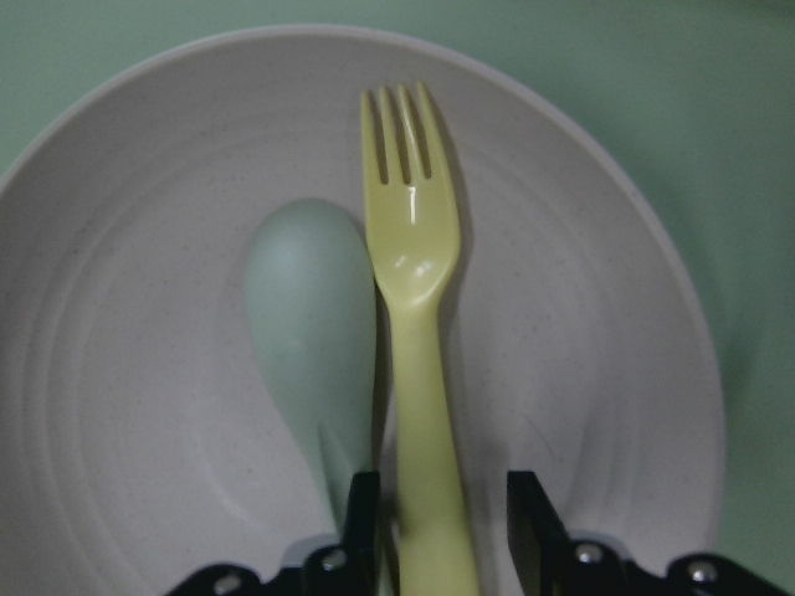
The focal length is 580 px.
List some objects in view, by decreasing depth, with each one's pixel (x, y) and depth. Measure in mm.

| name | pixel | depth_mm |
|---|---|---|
| white plate | [143, 445] | 166 |
| yellow fork | [413, 224] | 151 |
| green spoon | [309, 292] | 149 |

